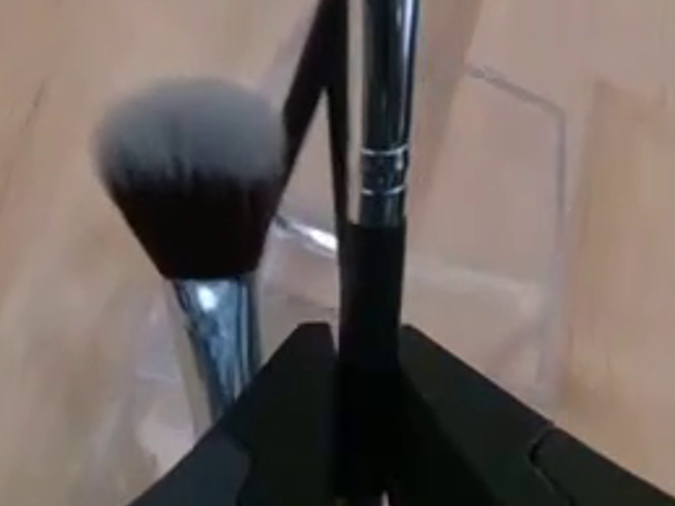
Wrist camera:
* **how much farther the surface at (298, 220) is than the surface at (126, 418) (m):** 0.029
* **camera-to-surface at (105, 256) distance (m):** 0.200
* **depth order the surface at (436, 316) vs the surface at (574, 40) - farther:** surface at (574, 40)
* **the surface at (105, 256)–the surface at (553, 301) distance (m):** 0.126
* **camera range to the surface at (63, 1) (m):** 0.216
